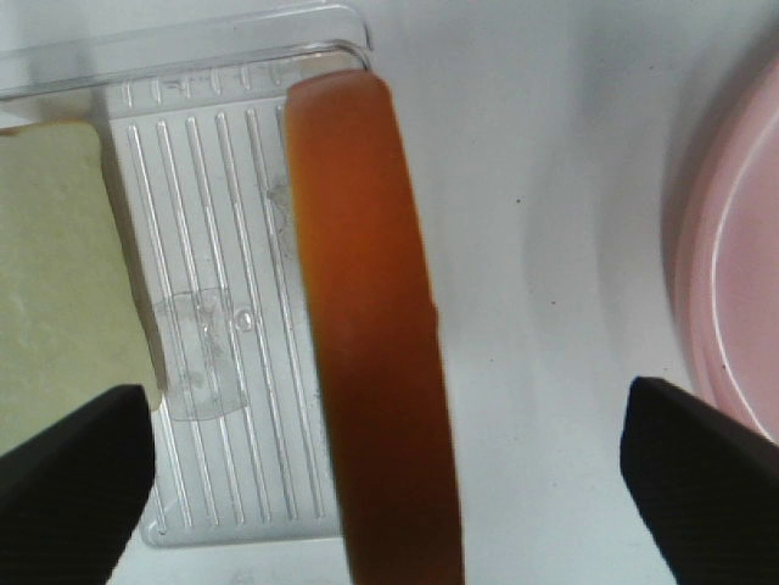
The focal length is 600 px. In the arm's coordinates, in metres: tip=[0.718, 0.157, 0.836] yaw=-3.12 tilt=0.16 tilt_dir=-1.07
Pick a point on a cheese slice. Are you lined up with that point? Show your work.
Cheese slice: at (71, 332)
Where the gripper would land: (386, 424)
Error right in the picture: about -0.102 m
Error up in the picture: about -0.007 m (measured in the arm's xy plane; from this camera angle, the point appears above the landing spot)
Picture right, in the arm's axes = (cos(yaw), sin(yaw)) = (cos(-3.12), sin(-3.12)) = (-1.000, -0.022)
Picture up, in the arm's axes = (-sin(yaw), cos(yaw)) = (0.022, -1.000)
Move = error right * picture right + error up * picture up = -0.102 * (-1.000, -0.022) + (-0.007) * (0.022, -1.000) = (0.102, 0.009) m
Target = tip + move = (0.718, 0.157) + (0.102, 0.009) = (0.820, 0.166) m
Length of the move = sqrt(0.102^2 + 0.009^2) = 0.102 m
Lined up (within 0.02 m)? 0.102 >= 0.02, so no
